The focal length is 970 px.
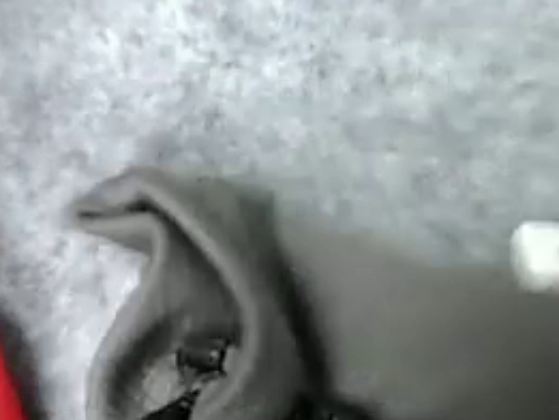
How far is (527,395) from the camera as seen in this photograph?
13.3cm

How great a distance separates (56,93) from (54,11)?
0.01 metres

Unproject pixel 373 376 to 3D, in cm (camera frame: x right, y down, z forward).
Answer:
(1.3, 2.3, 13.3)

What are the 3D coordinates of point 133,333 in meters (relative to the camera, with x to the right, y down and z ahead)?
(-0.019, 0.016, 0.124)

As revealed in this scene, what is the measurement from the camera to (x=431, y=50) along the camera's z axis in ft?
0.42

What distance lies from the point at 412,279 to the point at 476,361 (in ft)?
0.05

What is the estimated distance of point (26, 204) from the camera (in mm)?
135

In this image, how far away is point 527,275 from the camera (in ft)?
0.44

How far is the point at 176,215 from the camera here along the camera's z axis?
123mm

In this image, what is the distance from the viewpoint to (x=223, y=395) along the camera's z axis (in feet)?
0.39

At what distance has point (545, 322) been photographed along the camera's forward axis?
134 mm

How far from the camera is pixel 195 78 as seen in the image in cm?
12.9

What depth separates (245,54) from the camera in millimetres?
128

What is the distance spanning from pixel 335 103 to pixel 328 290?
0.03 meters

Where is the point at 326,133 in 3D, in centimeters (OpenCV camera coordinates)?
(0.6, -1.0, 13.3)

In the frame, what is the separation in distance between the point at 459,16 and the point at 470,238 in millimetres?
31

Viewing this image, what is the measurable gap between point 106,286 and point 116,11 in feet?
0.13

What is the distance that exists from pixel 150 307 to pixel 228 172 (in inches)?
0.89
